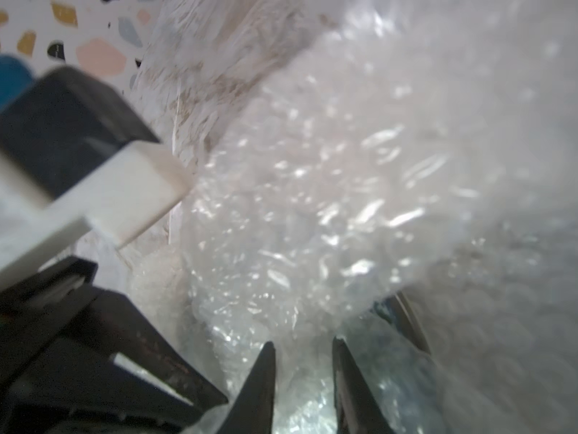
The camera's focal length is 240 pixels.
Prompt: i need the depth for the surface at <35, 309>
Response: Roughly 8.6 centimetres

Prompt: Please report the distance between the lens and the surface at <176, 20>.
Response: Roughly 30.3 centimetres

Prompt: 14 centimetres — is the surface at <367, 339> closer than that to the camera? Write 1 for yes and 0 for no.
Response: 1

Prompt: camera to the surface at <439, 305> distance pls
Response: Roughly 8.7 centimetres

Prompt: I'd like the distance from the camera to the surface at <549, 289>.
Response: Roughly 6.9 centimetres

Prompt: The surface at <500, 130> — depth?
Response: Roughly 8.1 centimetres

